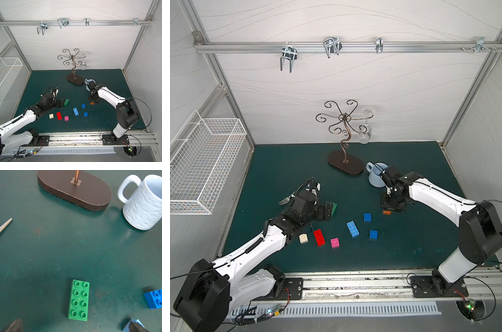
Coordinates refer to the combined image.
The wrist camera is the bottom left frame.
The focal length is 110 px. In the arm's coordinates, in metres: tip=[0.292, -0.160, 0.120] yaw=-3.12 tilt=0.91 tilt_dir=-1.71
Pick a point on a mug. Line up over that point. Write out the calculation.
Mug: at (149, 203)
Going straight down, the gripper lands at: (62, 324)
Gap right in the image ≈ 0.184 m
Gap up in the image ≈ 0.237 m
Image right, in the arm's axes = (cos(yaw), sin(yaw)) = (cos(-3.12), sin(-3.12)) = (-1.000, -0.022)
Image up, in the arm's axes = (-sin(yaw), cos(yaw)) = (0.022, -1.000)
Move = gap right * image right + gap up * image up = 0.184 * (-1.000, -0.022) + 0.237 * (0.022, -1.000) = (-0.179, -0.241) m
Goal = tip + move = (0.292, -0.160) + (-0.179, -0.241) = (0.113, -0.401) m
Distance to move = sqrt((-0.179)^2 + (-0.241)^2) = 0.300 m
Lined up already (within 0.02 m)? 0.300 >= 0.02, so no
